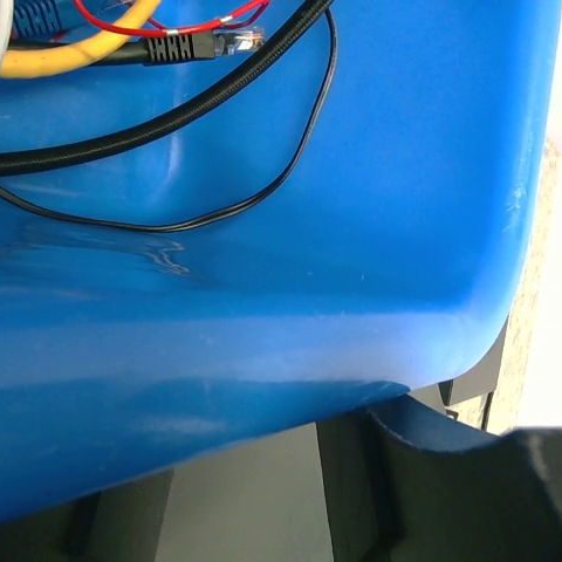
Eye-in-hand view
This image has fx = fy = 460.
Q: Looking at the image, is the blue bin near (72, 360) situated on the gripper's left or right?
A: Left.
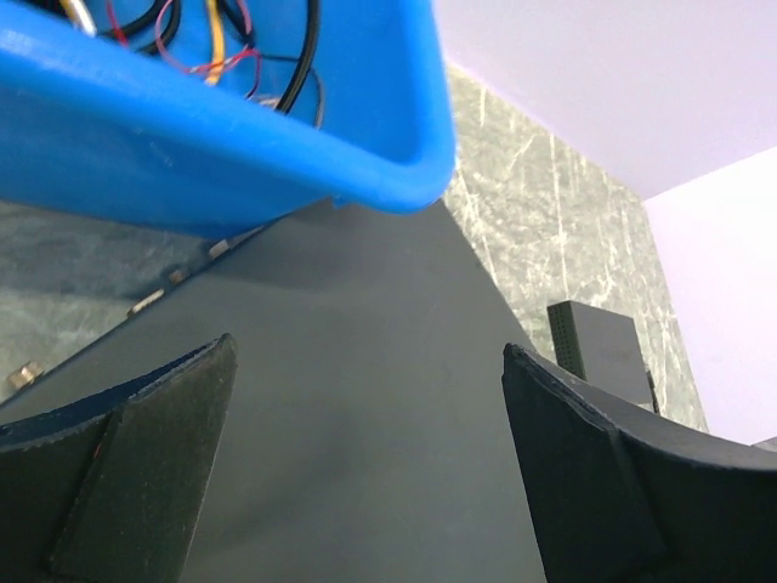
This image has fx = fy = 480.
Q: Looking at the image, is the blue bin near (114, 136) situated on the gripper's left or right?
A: Left.
